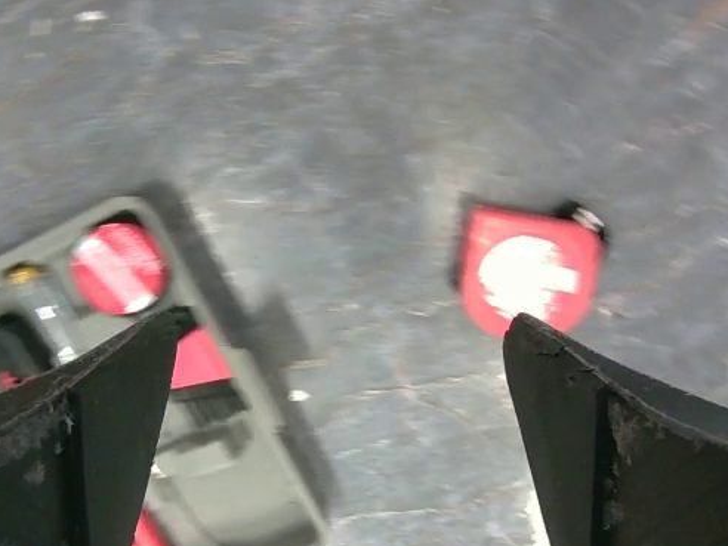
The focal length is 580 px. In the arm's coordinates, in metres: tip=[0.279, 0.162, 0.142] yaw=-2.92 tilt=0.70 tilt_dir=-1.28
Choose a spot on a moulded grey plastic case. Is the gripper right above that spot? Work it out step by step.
Moulded grey plastic case: at (228, 499)
Where the gripper would land: (355, 246)
Gap right in the image ≈ -0.068 m
Gap up in the image ≈ -0.138 m
Image right, in the arm's axes = (cos(yaw), sin(yaw)) = (cos(-2.92), sin(-2.92)) = (-0.976, -0.220)
Image up, in the arm's axes = (-sin(yaw), cos(yaw)) = (0.220, -0.976)
Move = gap right * image right + gap up * image up = -0.068 * (-0.976, -0.220) + (-0.138) * (0.220, -0.976) = (0.036, 0.150) m
Goal = tip + move = (0.279, 0.162) + (0.036, 0.150) = (0.315, 0.312) m
Distance to move = sqrt(0.036^2 + 0.150^2) = 0.154 m
Lined up (within 0.02 m)? 0.154 >= 0.02, so no
